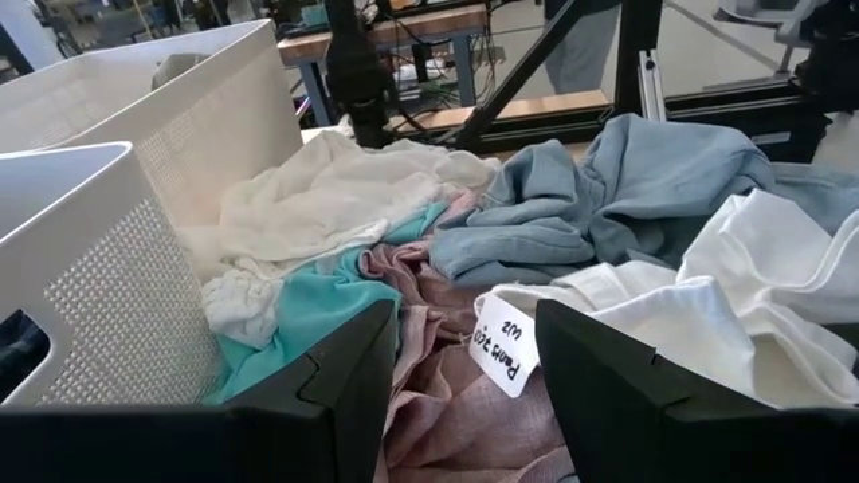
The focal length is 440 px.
As seen in the photo, from the gripper the white tag at column 508, row 345 is off to the right.
best vertical move in the frame to get away from the white tag at column 508, row 345: up
Toward the white tag at column 508, row 345, the pink garment at column 443, row 403 needs a camera-frame move of 1.2 inches to the right, 1.1 inches up and 0.2 inches back.
